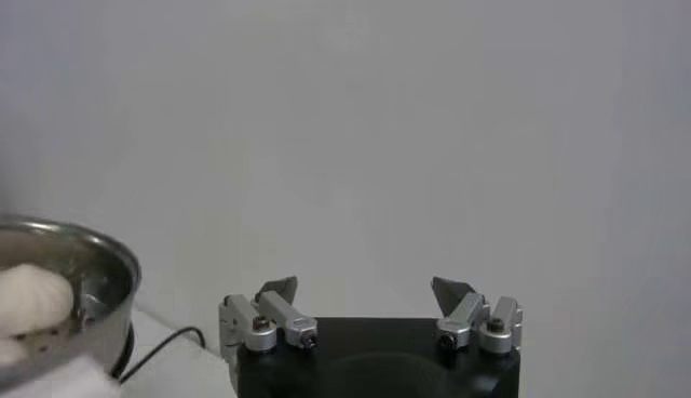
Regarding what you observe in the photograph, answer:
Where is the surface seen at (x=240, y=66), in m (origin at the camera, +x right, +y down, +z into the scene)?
(-0.161, -0.198, 0.520)

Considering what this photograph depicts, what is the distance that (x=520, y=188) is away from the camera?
387 millimetres

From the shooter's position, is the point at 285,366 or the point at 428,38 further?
the point at 428,38

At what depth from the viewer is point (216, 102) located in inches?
21.40

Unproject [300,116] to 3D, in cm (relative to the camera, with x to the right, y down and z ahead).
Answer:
(-6.7, -11.6, 48.7)

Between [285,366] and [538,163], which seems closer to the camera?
[285,366]

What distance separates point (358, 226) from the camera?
46.8cm

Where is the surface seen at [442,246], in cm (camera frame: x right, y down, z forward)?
(11.2, 5.5, 42.7)

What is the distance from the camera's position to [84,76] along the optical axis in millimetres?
669

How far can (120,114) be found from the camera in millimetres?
637

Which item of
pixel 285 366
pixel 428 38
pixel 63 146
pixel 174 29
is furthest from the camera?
pixel 63 146

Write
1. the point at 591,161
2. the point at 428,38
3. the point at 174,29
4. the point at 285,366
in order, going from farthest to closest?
1. the point at 174,29
2. the point at 428,38
3. the point at 591,161
4. the point at 285,366

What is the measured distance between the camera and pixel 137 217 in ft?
2.098

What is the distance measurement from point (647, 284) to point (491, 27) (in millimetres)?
310

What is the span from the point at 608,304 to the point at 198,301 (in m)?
0.577

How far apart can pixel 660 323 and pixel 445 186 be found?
25.1cm

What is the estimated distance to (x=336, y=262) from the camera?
0.485m

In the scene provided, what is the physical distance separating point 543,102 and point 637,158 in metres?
0.104

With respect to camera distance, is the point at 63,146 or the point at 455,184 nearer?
the point at 455,184

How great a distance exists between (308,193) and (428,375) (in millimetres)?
383

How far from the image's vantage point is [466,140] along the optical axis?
1.328ft

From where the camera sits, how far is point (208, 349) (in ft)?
1.934

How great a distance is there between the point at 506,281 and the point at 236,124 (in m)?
0.425
